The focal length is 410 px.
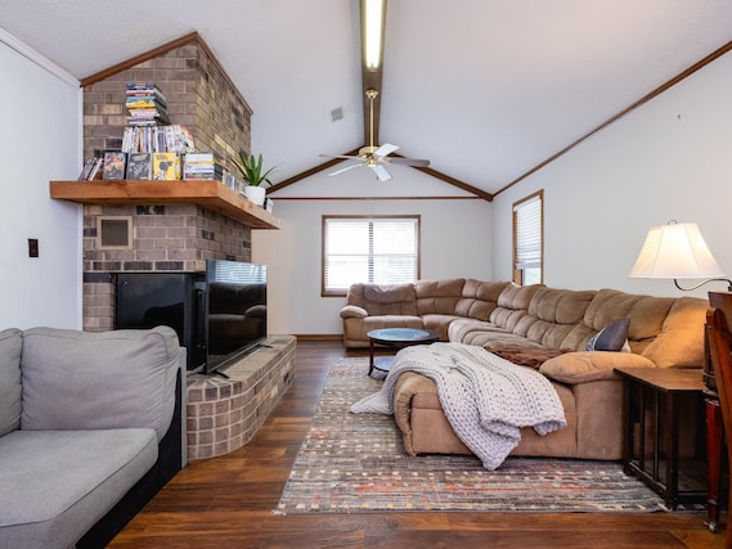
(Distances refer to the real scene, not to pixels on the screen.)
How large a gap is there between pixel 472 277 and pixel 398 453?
486 centimetres

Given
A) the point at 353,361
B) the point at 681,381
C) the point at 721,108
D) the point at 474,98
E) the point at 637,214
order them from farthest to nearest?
the point at 353,361
the point at 474,98
the point at 637,214
the point at 721,108
the point at 681,381

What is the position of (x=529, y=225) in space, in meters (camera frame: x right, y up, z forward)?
(2.19, 0.66, 5.43)

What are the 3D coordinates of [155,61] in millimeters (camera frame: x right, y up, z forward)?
(-1407, 1425, 2706)

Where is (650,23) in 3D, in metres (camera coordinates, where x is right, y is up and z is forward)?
(1.68, 1.48, 2.39)

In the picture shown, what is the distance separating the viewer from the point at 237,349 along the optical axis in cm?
309

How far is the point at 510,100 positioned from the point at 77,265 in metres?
3.76

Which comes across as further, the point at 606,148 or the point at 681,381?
the point at 606,148

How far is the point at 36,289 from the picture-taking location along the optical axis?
2328mm

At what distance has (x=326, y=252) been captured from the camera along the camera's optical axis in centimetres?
674

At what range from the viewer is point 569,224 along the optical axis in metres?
4.31

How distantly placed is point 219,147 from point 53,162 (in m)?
1.06

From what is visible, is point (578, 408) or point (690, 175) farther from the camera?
point (690, 175)

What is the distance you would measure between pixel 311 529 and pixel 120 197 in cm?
211

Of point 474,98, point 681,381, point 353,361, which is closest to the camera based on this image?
point 681,381

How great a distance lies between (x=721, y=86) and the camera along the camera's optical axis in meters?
2.43

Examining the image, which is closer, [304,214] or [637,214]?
[637,214]

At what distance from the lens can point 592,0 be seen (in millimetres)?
2363

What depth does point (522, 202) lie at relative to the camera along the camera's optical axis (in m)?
5.53

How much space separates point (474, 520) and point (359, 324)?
13.2 ft

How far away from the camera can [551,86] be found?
132 inches

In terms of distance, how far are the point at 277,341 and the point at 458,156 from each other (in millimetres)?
3576

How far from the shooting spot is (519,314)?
15.1ft
